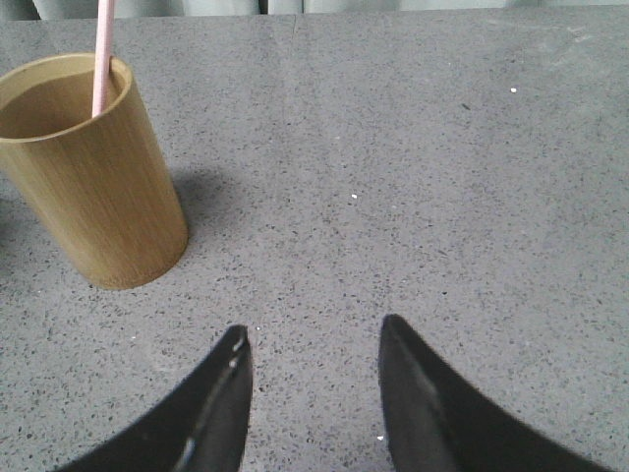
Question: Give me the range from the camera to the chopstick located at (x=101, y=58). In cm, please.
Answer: 27.1

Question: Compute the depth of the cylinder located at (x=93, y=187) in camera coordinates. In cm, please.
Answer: 25.5

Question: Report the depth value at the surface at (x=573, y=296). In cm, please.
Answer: 30.9

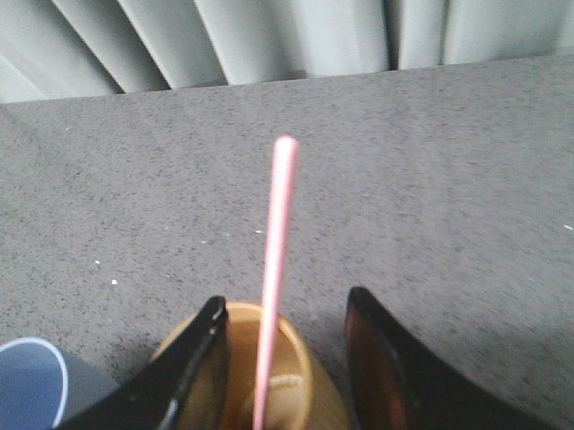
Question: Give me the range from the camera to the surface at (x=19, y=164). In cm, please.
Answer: 54.2

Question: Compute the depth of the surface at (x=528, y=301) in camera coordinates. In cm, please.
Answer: 31.0

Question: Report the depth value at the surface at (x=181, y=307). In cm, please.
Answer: 37.6

